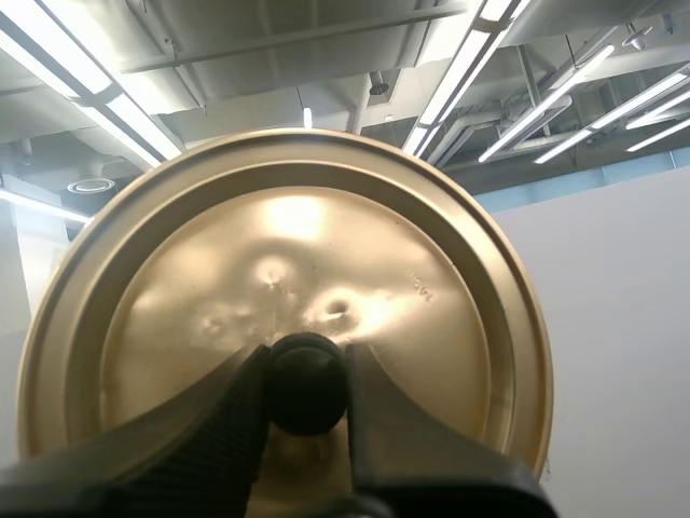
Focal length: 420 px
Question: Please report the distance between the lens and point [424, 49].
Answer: It's roughly 2.30 meters from the lens.

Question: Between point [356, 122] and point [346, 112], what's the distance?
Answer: Around 0.20 meters, point to point.

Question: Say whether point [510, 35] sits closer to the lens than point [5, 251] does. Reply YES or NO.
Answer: YES.

